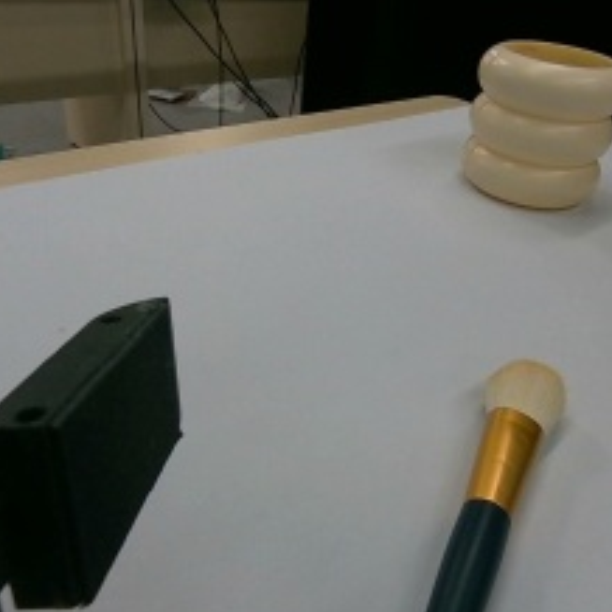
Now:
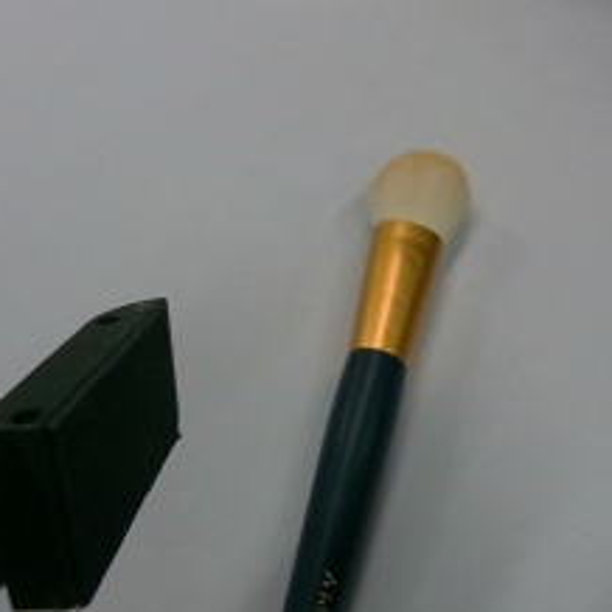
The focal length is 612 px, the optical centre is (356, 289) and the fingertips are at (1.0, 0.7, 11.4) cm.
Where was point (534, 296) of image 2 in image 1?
out of view
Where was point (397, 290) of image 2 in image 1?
[507, 459]
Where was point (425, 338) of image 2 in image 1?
[526, 503]
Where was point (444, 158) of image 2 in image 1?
[549, 370]
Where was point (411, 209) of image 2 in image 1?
[521, 401]
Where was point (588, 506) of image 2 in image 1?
out of view
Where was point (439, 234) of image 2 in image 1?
[541, 425]
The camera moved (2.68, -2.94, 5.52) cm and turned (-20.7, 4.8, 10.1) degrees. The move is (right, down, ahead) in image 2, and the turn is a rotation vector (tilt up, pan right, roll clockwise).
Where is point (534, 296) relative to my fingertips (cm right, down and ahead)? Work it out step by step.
Same point in image 1: out of view, so can't triangulate
Depth by eye ≈ 19.4 cm
Right of the camera = (x − centre x) × depth ÷ focal length = (534 − 356) × 19.4 ÷ 612 = 5.6 cm
Down from the camera = (y − centre y) × depth ÷ focal length = (296 − 289) × 19.4 ÷ 612 = 0.2 cm
Offset = (right, down, depth) − fingertips = (5.6, 0.2, 19.4) − (1.0, 0.7, 11.4) = (4.6, -0.5, 8.0) cm
Between the fingers? no
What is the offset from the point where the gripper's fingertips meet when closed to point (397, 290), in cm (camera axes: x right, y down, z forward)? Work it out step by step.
Same point in image 1: (507, 459)
Lens distortion: small
Corrected for the turn = (507, 459) rotated by (20.7, -4.8, -10.1) degrees = (457, 210)
Disparity in y = 210 − 290 = -80 px
Pixels from centre = 210 − 289 = -79 px
Depth = (focal length × move down − pixels from centre × move ahead) ÷ disparity = (612 × (-2.94) − (-79) × 5.52) ÷ (-80) = (-1799.28 − (-436.08)) ÷ (-80) = -1363.2 ÷ (-80) = 17.0 cm
Right of the camera = (x − centre x) × depth ÷ focal length = (397 − 356) × 17.0 ÷ 612 = 1.1 cm
Down from the camera = (y − centre y) × depth ÷ focal length = (290 − 289) × 17.0 ÷ 612 = 0.0 cm
Offset = (right, down, depth) − fingertips = (1.1, 0.0, 17.0) − (1.0, 0.7, 11.4) = (0.1, -0.7, 5.6) cm
Between the fingers? no
